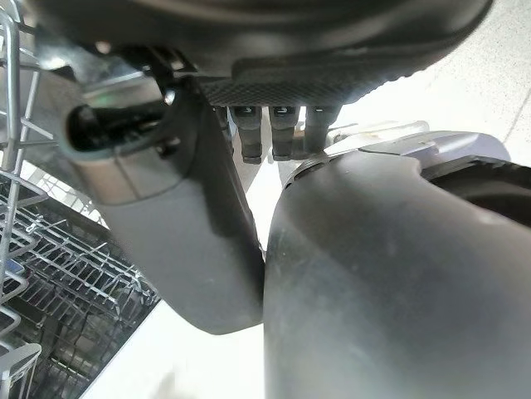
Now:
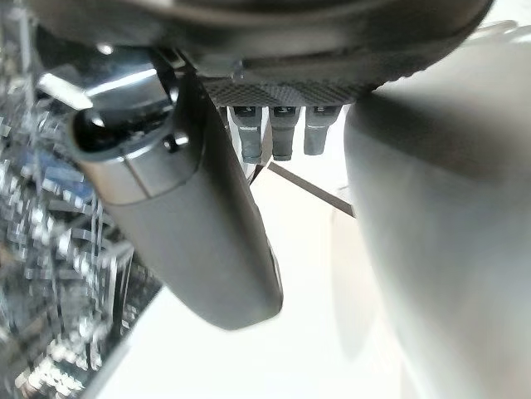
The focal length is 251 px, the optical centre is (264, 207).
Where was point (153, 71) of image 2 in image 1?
moved
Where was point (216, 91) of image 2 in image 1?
on the gripper
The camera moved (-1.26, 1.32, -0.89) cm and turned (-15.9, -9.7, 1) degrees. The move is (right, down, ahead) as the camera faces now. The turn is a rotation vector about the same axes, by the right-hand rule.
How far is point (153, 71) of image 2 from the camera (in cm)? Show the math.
Match in image 1: it moved, so can't triangulate
Depth: about 4.6 cm
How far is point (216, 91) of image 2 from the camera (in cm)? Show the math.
Match in image 1: it moves with the camera, so can't triangulate
Depth: about 7.4 cm
